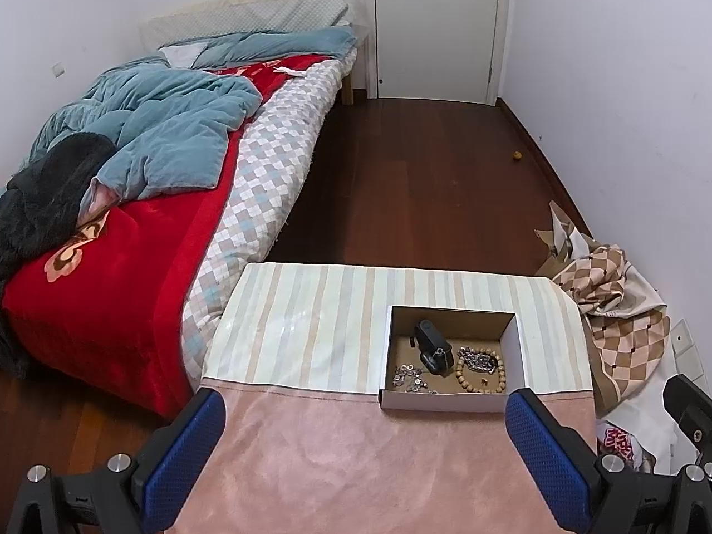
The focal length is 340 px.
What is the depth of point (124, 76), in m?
0.879
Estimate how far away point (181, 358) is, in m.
0.480
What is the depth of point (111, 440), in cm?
74.7
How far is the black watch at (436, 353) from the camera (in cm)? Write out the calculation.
Physical size: about 7.7 cm
Opposite edges: (414, 327), (451, 371)
Size in pixels = sqrt((451 - 414)^2 + (371 - 327)^2) = 57 px
Distance = focal length * physical size / size in pixels = 340 * 7.7 / 57 = 45.9 cm
